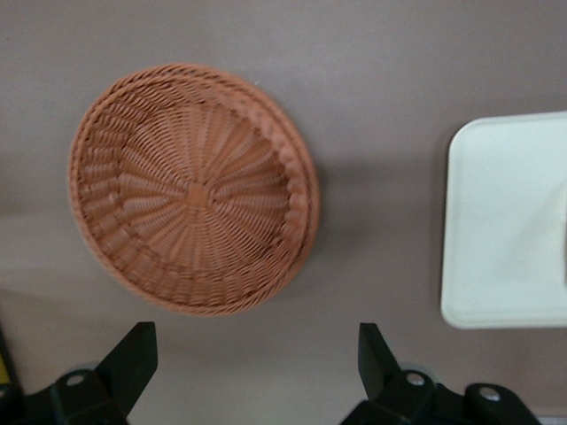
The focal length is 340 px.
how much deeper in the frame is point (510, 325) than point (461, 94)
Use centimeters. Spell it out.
seven centimetres

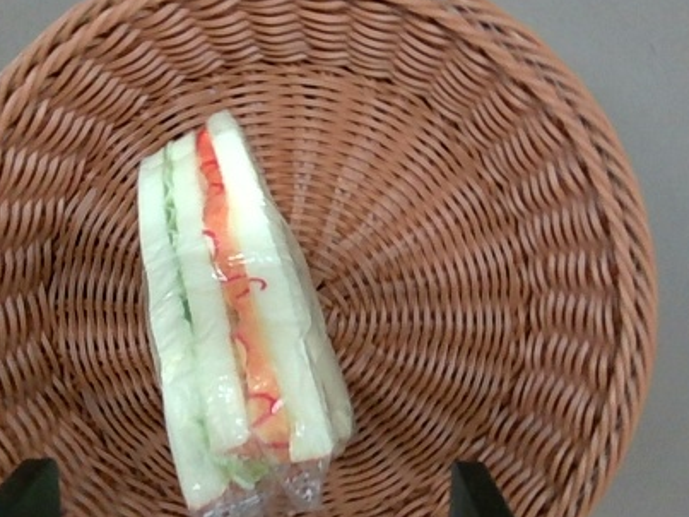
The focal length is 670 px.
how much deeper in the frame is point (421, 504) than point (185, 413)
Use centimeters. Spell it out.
twelve centimetres

